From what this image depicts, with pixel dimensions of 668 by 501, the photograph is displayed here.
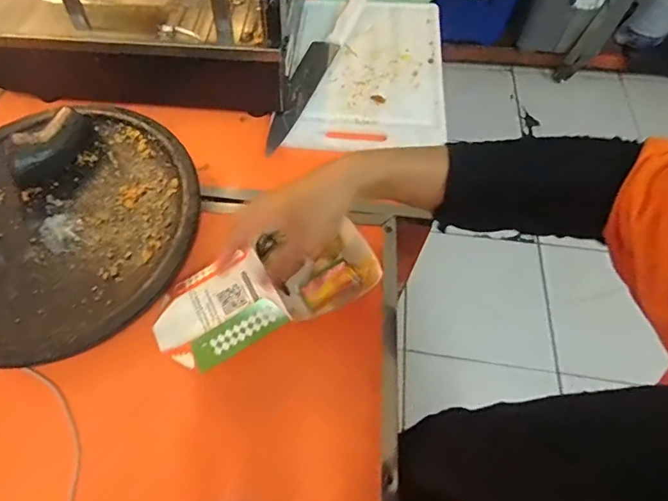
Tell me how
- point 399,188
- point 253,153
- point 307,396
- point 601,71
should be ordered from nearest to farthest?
1. point 399,188
2. point 307,396
3. point 253,153
4. point 601,71

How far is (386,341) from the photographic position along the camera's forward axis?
0.546 m

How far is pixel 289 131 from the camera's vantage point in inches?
26.59

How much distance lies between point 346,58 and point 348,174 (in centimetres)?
42.7

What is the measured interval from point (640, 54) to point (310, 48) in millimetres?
1602

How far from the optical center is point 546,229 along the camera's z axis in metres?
0.429

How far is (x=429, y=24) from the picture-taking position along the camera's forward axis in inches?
31.36

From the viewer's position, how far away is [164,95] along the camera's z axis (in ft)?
2.860

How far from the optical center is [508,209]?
0.430m

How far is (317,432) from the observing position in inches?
20.67

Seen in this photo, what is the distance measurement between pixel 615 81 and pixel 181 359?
6.571 feet

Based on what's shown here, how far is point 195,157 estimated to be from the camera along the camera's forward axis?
0.632 metres

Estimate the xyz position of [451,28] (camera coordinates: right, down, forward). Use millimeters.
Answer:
(433, -828, 1809)

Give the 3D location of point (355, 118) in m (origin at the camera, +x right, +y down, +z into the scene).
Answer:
(0.028, -0.189, 0.688)

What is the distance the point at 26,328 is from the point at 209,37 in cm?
41.6

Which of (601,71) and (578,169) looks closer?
(578,169)

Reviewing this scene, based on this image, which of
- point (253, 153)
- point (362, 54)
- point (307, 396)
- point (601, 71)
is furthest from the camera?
point (601, 71)

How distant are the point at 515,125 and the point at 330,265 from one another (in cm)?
168.1

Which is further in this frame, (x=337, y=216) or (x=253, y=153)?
(x=253, y=153)

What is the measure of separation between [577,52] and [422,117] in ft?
4.677

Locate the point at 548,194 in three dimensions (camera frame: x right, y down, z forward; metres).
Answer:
(0.170, -0.047, 0.416)

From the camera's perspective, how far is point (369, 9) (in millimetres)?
812

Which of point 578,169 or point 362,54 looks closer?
point 578,169
